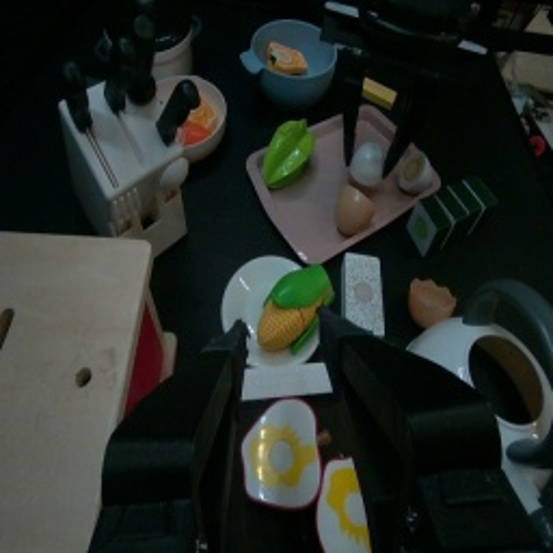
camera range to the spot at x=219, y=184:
39.0 cm
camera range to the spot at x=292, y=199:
38.8 cm
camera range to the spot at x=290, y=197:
38.9 cm
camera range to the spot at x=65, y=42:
49.6 cm
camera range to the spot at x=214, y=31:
53.7 cm
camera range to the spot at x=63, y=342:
18.9 cm
